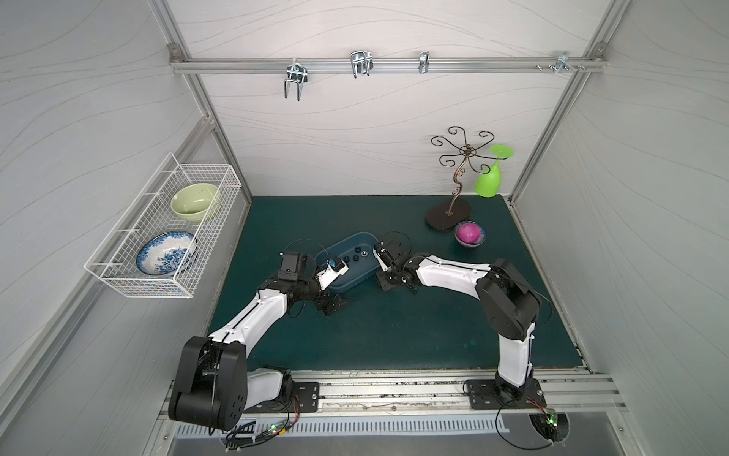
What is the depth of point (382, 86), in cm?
87.8
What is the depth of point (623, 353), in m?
0.746
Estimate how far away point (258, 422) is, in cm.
72.0
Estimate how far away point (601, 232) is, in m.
0.804
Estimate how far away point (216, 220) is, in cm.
69.9
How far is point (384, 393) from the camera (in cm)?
76.9
